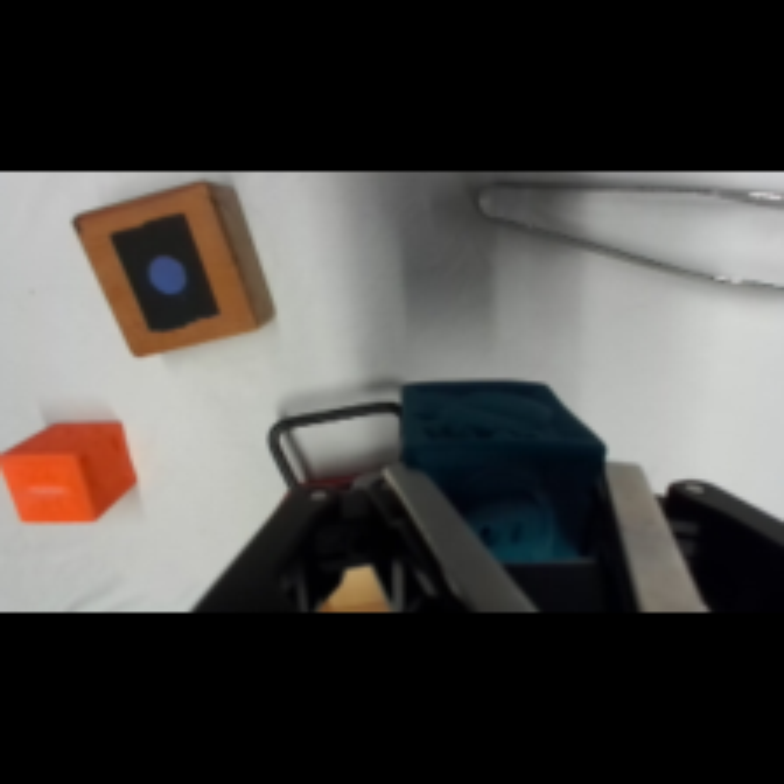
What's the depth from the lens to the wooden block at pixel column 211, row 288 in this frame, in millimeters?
257
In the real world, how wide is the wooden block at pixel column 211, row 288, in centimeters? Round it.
9
